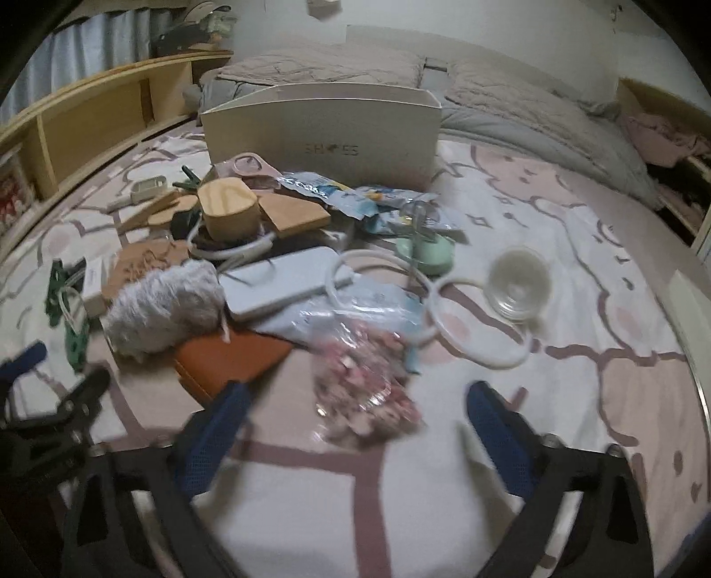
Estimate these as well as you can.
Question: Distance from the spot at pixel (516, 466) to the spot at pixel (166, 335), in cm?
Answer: 16.8 centimeters

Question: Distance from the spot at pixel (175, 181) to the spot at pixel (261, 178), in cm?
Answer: 24.2 centimeters

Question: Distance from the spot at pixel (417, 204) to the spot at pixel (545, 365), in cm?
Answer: 15.0 centimeters

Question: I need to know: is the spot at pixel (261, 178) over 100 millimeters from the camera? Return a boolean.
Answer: true

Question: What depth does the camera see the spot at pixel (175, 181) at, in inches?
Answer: 13.5 inches

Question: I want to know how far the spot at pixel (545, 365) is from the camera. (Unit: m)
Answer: 0.149 meters

